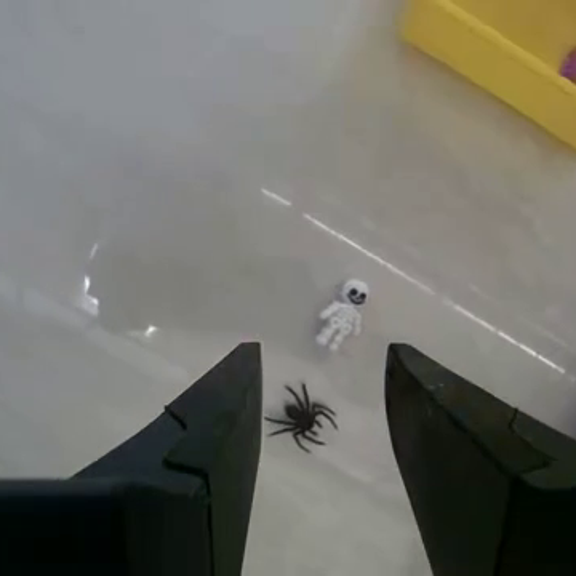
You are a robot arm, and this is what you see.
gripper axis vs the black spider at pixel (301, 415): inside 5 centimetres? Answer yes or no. no
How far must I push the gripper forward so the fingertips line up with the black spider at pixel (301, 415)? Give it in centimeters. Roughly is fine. roughly 12 centimetres
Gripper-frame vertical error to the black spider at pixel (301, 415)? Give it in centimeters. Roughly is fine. 9 centimetres down
